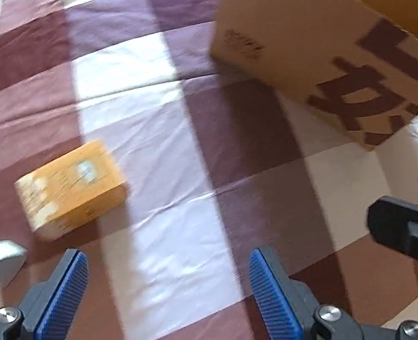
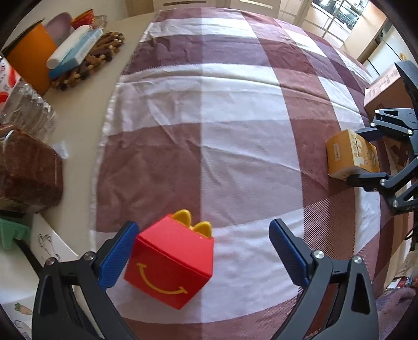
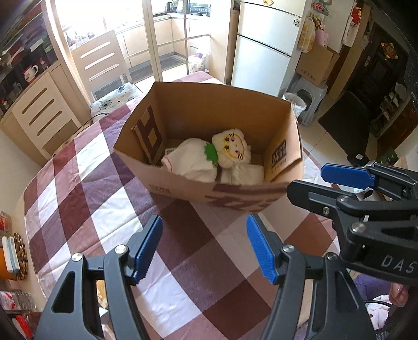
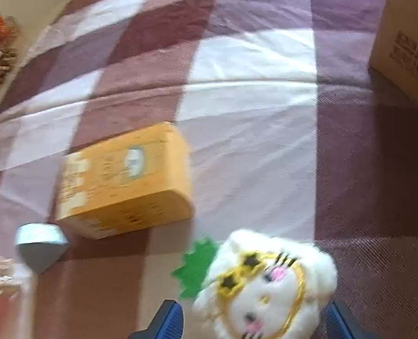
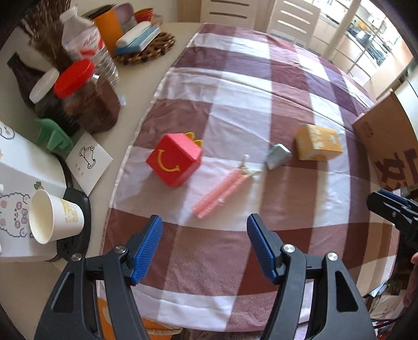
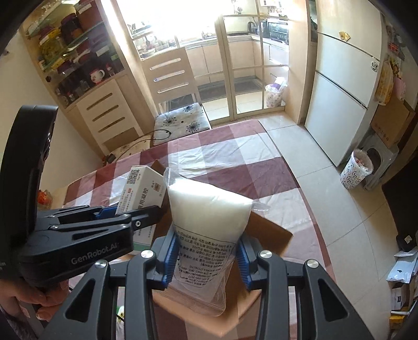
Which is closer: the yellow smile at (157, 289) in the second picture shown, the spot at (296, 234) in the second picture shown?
yellow smile at (157, 289) in the second picture shown
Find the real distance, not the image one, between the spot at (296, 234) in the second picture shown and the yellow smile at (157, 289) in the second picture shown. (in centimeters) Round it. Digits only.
14
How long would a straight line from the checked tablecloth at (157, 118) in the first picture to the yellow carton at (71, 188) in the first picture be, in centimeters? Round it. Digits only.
12
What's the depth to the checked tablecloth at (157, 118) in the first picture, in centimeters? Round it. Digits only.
30
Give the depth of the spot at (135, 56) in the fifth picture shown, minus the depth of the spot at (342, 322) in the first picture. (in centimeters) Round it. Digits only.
21
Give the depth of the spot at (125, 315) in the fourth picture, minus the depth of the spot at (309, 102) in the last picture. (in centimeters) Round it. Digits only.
-99
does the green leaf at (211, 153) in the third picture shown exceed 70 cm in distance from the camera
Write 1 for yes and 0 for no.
0
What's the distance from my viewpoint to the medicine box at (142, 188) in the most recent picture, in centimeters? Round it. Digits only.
15
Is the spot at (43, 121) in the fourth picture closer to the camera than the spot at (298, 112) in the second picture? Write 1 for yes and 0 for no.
0
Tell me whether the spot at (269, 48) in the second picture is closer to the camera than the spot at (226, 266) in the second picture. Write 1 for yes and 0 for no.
0
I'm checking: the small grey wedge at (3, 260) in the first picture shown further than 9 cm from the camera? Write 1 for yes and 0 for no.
1
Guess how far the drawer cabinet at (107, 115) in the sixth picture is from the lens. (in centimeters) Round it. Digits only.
91
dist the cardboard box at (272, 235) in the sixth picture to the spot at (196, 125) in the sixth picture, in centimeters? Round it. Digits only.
95
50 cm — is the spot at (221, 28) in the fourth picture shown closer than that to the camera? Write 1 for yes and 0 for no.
1
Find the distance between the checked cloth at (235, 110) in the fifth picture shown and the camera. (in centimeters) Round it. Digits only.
26
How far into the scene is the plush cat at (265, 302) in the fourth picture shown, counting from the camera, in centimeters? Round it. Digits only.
12
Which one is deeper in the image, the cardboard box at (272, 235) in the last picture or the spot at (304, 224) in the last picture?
spot at (304, 224) in the last picture
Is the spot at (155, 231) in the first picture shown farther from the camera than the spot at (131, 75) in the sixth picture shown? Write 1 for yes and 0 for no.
0
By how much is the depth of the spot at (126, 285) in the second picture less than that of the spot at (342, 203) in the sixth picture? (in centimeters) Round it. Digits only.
80
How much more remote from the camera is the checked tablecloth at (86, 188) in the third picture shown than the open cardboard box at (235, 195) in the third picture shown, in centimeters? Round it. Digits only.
12
